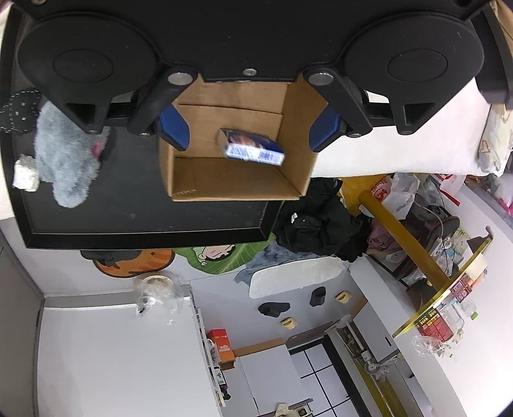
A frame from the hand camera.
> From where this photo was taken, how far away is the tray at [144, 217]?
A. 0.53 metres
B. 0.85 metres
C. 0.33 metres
C.
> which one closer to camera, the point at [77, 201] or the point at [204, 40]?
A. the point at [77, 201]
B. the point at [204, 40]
B.
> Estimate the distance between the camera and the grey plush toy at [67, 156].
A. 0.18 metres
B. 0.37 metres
A.
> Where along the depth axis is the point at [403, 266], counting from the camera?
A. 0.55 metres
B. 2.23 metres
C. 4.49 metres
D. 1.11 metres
D.
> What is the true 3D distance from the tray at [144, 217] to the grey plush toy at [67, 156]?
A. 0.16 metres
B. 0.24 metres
A.
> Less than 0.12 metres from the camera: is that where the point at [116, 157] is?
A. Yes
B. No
B.
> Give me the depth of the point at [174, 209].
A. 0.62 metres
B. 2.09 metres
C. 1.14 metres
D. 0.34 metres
D.
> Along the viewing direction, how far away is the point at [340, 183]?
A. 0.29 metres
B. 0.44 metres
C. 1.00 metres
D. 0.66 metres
C.
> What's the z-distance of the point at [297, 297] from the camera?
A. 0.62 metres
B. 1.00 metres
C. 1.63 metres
C.
